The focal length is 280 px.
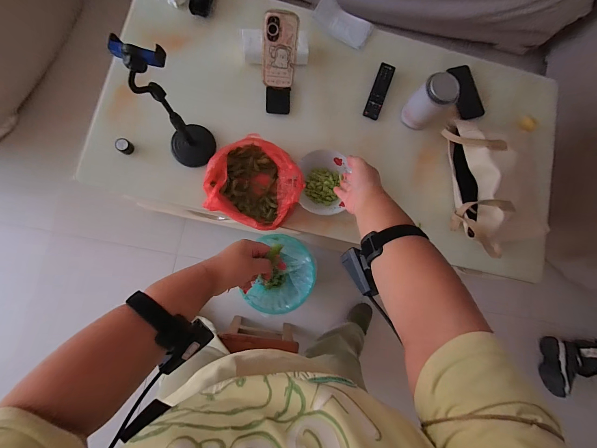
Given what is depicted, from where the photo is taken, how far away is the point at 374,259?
0.356m

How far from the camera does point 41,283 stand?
1578 mm

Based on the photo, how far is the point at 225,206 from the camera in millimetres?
679

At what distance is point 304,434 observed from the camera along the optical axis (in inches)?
8.12

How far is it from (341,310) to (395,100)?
807 millimetres

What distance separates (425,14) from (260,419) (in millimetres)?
1713

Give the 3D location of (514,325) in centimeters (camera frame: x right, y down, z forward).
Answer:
(102.1, 48.1, 132.1)

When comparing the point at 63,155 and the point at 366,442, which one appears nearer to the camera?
the point at 366,442

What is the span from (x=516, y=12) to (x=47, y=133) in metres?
2.155

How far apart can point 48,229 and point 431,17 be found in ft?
7.270

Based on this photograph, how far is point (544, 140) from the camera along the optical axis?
2.591 ft

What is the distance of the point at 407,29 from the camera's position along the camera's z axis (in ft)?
4.616

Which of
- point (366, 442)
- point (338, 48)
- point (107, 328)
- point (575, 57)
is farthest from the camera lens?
point (575, 57)

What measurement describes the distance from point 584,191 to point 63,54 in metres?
2.275

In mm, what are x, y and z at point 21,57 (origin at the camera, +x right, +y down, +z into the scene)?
(-1192, -716, 1202)

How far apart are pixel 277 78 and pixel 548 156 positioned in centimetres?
79.6

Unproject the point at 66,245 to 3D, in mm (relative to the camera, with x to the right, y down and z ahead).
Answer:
(-1334, 123, 1607)

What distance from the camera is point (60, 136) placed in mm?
1330

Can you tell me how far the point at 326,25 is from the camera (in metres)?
0.817

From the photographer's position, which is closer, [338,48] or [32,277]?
[338,48]

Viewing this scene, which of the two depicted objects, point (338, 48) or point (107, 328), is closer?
point (107, 328)

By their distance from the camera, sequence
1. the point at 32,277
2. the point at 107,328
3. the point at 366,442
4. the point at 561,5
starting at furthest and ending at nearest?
the point at 32,277, the point at 561,5, the point at 107,328, the point at 366,442

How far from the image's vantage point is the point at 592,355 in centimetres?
125.0
